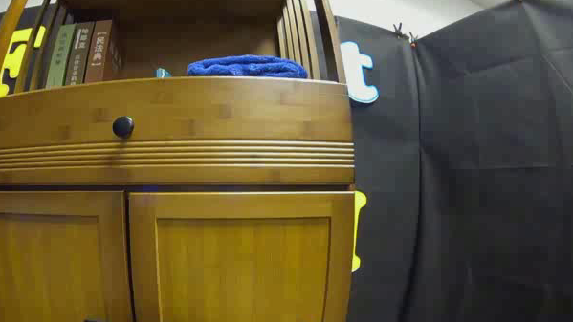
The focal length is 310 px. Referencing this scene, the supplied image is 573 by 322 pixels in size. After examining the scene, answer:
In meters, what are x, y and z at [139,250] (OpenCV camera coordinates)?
(-0.174, 0.122, 0.322)

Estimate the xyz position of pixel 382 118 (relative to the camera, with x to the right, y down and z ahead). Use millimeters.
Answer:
(423, -216, 1290)

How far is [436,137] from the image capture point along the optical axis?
4.043ft

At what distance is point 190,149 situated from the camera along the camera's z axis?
357mm

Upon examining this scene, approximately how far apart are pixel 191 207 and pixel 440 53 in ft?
4.83

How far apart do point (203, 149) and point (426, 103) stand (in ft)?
4.17

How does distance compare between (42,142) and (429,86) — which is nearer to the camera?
(42,142)

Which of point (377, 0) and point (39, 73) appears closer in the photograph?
point (39, 73)

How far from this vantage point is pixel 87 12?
2.268 ft

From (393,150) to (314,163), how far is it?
0.97 meters

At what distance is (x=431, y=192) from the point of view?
118.0cm

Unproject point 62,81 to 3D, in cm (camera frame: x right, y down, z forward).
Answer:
(-48.0, -22.1, 52.9)

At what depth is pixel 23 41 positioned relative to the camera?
2.579 ft

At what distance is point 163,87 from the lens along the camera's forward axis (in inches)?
14.49

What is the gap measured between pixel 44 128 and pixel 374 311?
1.30 m

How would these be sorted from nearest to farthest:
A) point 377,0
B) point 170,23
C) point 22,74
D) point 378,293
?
point 22,74
point 170,23
point 378,293
point 377,0

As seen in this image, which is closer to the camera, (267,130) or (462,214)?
(267,130)

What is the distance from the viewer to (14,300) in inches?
10.32

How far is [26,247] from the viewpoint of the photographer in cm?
28.3

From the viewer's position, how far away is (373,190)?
1.21 metres

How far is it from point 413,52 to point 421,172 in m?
0.74

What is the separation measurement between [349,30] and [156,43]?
3.167ft

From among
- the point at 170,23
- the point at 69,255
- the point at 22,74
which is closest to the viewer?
the point at 69,255
